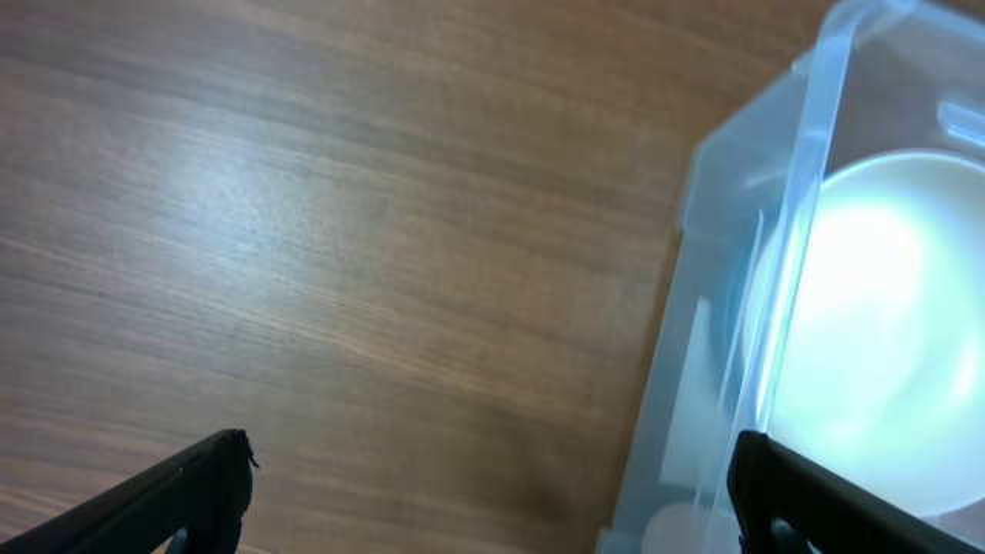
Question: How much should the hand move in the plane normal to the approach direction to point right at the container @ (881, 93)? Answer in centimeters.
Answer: 20.1 cm right, 4.6 cm up

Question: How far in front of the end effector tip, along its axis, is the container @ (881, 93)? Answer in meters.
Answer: 0.202 m

